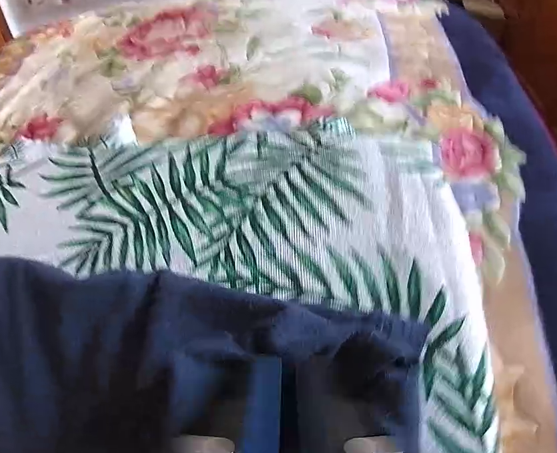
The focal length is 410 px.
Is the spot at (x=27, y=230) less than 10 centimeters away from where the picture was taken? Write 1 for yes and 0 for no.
0
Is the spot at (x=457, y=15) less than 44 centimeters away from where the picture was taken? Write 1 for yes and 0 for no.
0
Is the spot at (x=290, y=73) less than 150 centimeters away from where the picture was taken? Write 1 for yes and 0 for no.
1
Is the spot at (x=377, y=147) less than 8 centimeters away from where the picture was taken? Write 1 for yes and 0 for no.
0
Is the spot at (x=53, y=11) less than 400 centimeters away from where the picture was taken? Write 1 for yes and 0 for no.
1
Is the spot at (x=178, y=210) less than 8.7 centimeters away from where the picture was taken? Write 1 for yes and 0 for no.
0
